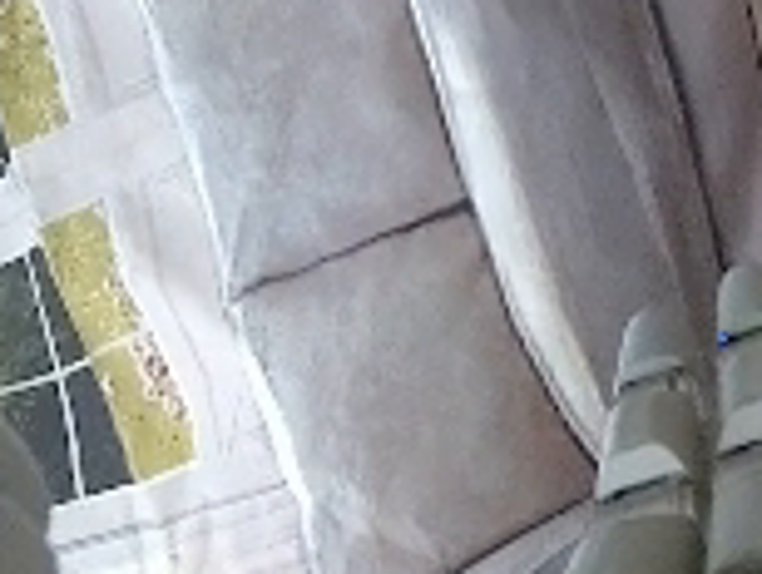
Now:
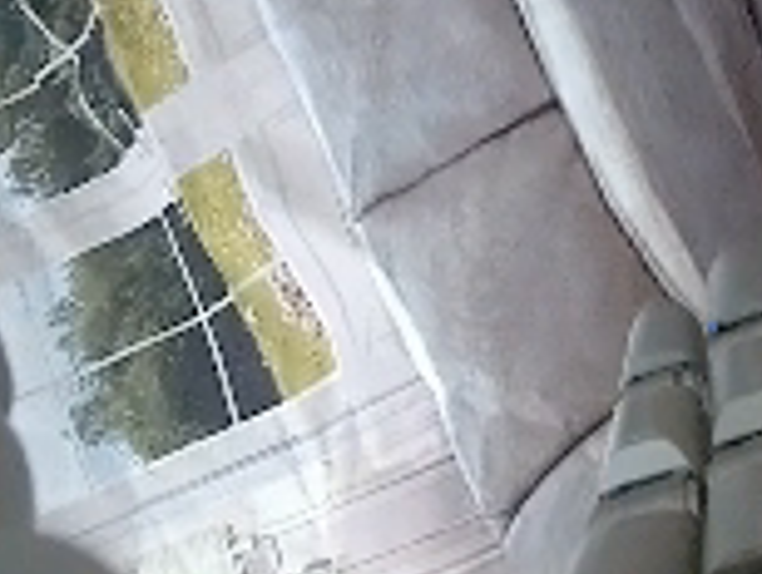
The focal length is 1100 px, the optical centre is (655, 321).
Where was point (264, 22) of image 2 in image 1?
[159, 72]
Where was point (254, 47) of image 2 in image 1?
[144, 97]
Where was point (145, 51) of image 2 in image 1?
[23, 83]
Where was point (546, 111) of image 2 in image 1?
[457, 212]
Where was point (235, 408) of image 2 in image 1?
[80, 481]
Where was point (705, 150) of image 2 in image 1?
[625, 277]
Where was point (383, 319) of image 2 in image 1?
[251, 412]
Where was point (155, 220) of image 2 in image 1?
[17, 261]
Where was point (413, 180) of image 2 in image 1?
[301, 266]
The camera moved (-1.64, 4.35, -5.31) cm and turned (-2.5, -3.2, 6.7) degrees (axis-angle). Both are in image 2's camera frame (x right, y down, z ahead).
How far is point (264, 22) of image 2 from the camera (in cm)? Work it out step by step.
Same point in image 1: (159, 72)
Lens distortion: small, but non-square pixels can throw off triangulation
Depth ≈ 66.0 cm
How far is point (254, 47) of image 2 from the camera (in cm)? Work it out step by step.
Same point in image 1: (144, 97)
Lens distortion: small, but non-square pixels can throw off triangulation
Depth ≈ 66.4 cm
